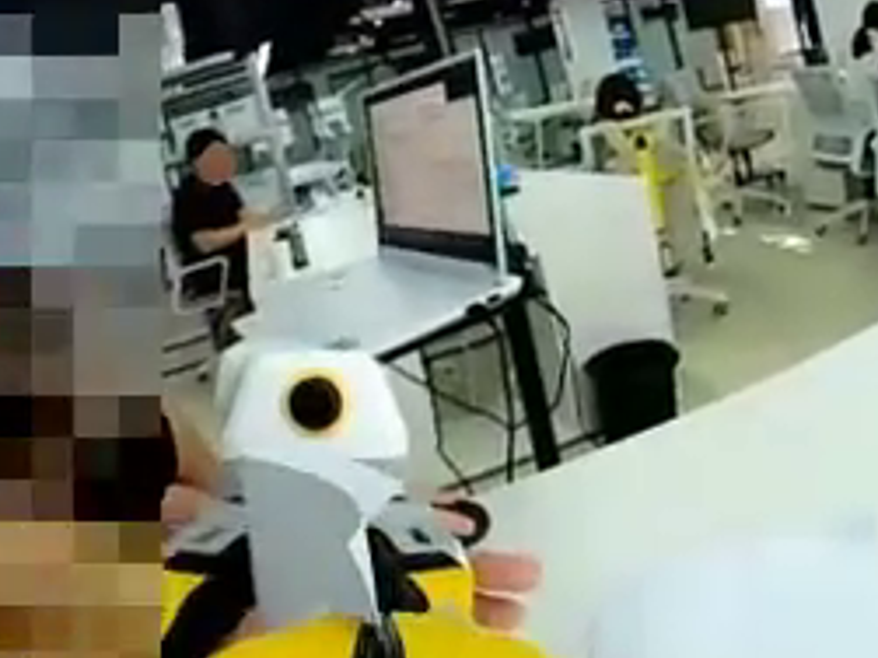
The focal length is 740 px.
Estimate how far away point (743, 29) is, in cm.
466.0
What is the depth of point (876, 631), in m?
0.325
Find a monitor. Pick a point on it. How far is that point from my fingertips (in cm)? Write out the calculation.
Where the fingertips would meet: at (435, 585), depth: about 12.8 cm
Monitor: at (428, 117), depth: about 84.8 cm
Ahead = object depth - fingertip depth = 84.8 - 12.8 = 72.0 cm
Right of the fingertips: about 5.2 cm
Down from the fingertips: about -25.2 cm
Total distance = sqrt(ahead^2 + right^2 + down^2) = sqrt(72.0^2 + 5.2^2 + (-25.2)^2) = 76.5 cm
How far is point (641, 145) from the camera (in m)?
2.528
